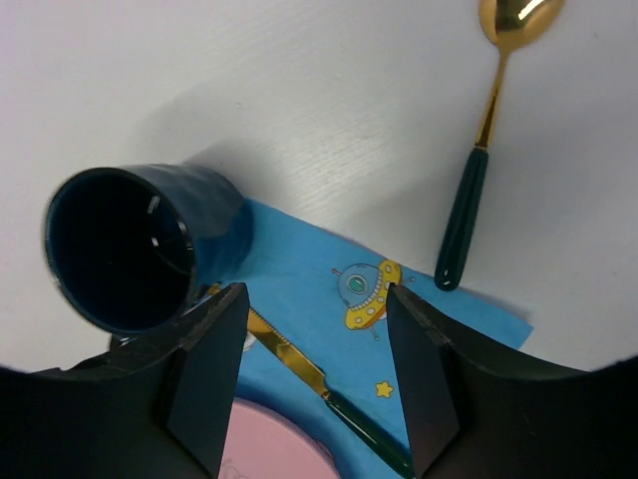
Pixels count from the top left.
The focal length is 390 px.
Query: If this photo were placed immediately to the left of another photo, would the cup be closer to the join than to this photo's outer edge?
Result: No
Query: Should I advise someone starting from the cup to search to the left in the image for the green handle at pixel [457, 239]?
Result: No
